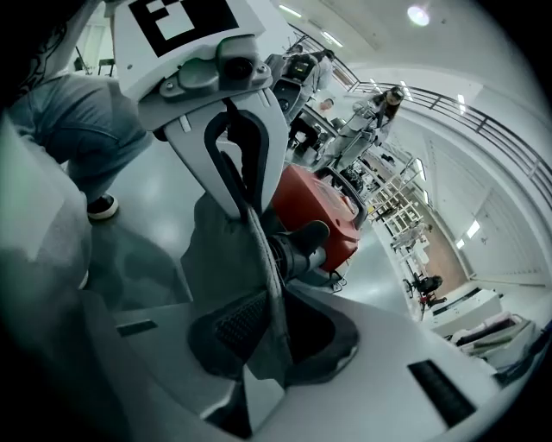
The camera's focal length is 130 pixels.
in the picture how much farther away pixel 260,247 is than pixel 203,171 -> 2.9 cm
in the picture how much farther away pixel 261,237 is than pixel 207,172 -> 3.1 cm
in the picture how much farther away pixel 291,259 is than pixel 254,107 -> 6.0 cm
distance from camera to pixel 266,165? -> 10.3 cm
